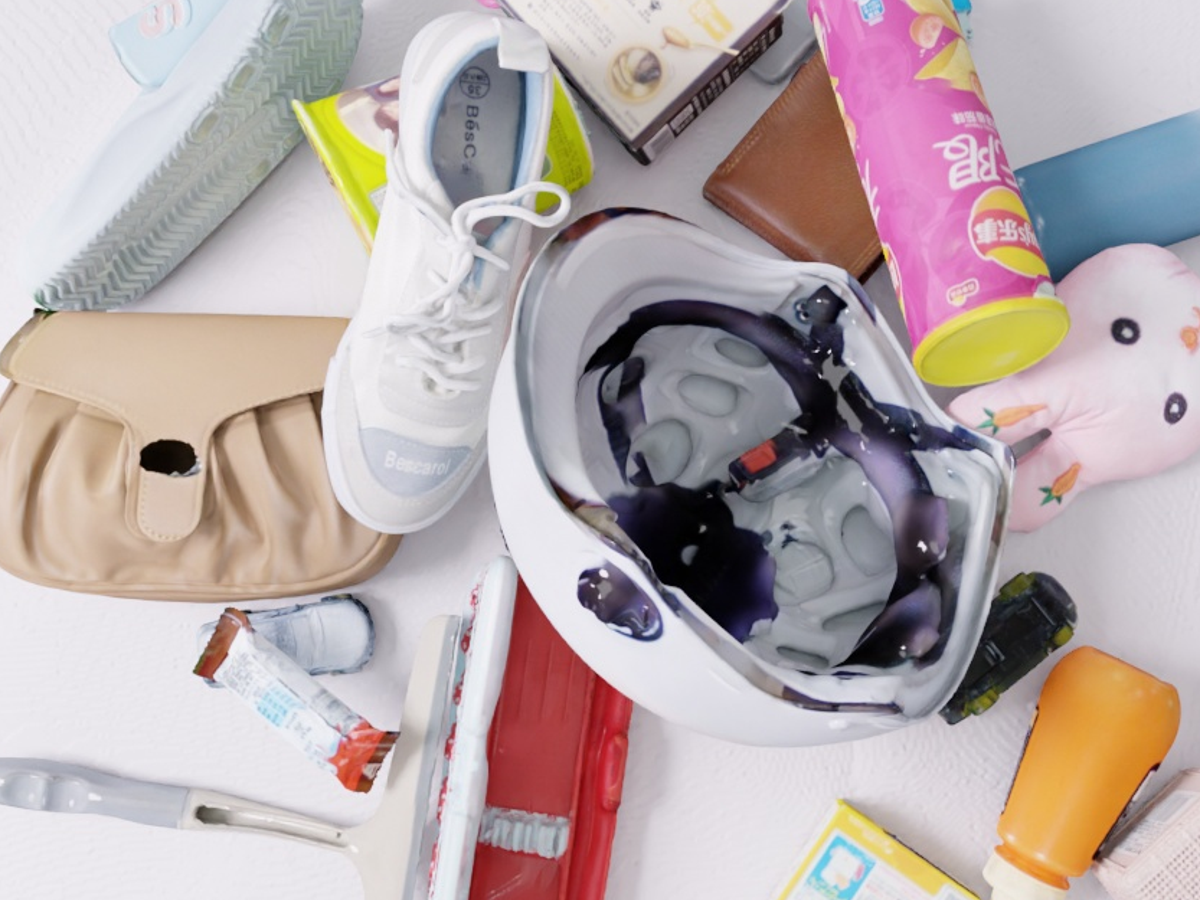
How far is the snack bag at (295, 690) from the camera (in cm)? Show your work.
Edges: (208, 627), (384, 759)
Actual size across the line of sight ≈ 10.6 cm
Apparent size = √((384 - 208)² + (759 - 627)²) = 220 px
Focal length ≈ 1320 px
Depth = focal length × actual size / apparent size = 1320 × 10.6 / 220 = 63.6 cm
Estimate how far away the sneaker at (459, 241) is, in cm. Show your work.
Edges: (515, 20), (387, 533)
Actual size across the line of sight ≈ 23.7 cm
Apparent size = √((515 - 387)² + (533 - 20)²) = 529 px
Depth = focal length × actual size / apparent size = 1320 × 23.7 / 529 = 59.1 cm
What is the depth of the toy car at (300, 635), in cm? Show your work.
Edges: (252, 629), (369, 610)
Actual size across the line of sight ≈ 6.1 cm
Apparent size = √((369 - 252)² + (629 - 610)²) = 119 px
Depth = focal length × actual size / apparent size = 1320 × 6.1 / 119 = 67.7 cm
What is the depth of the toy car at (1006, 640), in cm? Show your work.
Edges: (940, 714), (1073, 600)
Actual size across the line of sight ≈ 8.9 cm
Apparent size = √((1073 - 940)² + (714 - 600)²) = 175 px
Depth = focal length × actual size / apparent size = 1320 × 8.9 / 175 = 67.1 cm
